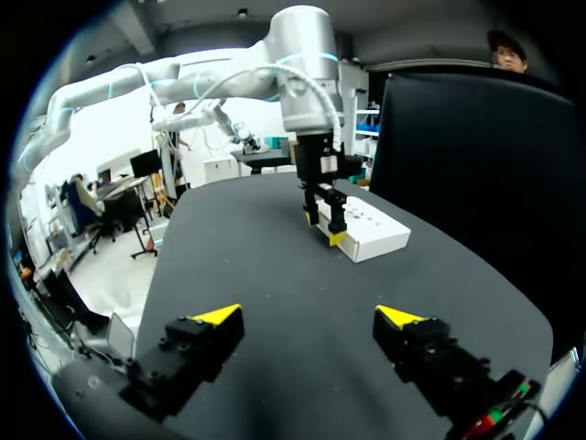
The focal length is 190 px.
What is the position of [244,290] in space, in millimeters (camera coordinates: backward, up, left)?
(-270, -82, 93)

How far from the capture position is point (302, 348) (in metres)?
0.193

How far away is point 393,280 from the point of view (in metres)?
0.291

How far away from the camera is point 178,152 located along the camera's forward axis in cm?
153.9

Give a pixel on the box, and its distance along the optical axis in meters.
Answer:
(371,234), 0.335 meters

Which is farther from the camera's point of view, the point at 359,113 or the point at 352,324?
the point at 359,113

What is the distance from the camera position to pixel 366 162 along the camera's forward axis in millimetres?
3274

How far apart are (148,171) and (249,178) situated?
1528 millimetres

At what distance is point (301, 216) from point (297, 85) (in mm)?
328

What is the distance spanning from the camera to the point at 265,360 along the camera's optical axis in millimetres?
176

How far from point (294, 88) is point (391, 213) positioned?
17.69 inches

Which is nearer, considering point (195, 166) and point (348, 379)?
point (348, 379)

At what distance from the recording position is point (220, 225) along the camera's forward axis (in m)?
0.447

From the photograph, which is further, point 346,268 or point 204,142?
point 204,142

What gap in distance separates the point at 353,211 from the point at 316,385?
351mm

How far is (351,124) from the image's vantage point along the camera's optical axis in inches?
129.02

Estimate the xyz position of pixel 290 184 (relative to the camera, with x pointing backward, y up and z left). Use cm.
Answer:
(-75.3, 20.3, 6.2)

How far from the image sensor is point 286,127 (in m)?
0.253
